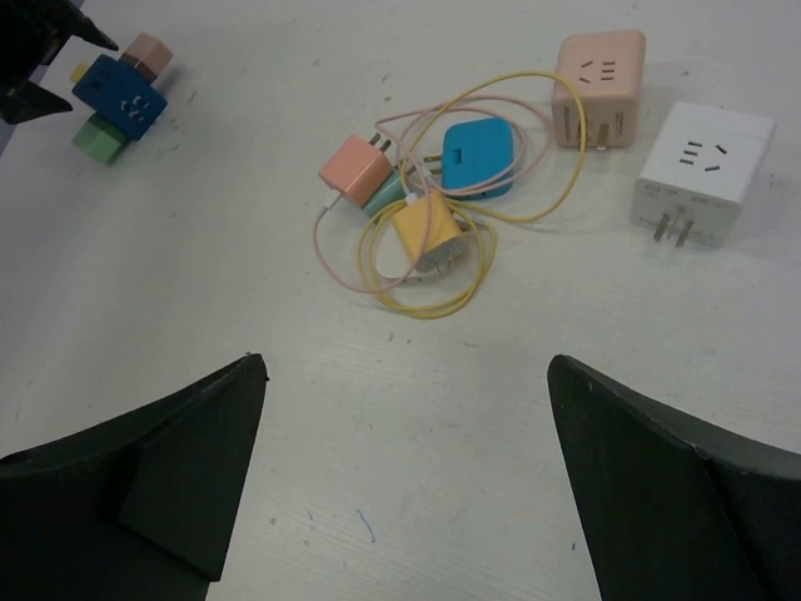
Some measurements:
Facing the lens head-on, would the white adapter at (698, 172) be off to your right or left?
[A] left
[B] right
[A]

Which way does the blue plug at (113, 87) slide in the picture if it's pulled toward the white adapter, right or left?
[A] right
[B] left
[A]

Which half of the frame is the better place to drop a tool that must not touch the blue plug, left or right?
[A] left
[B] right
[B]

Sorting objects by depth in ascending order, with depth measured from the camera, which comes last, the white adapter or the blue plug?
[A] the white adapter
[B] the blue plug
[B]

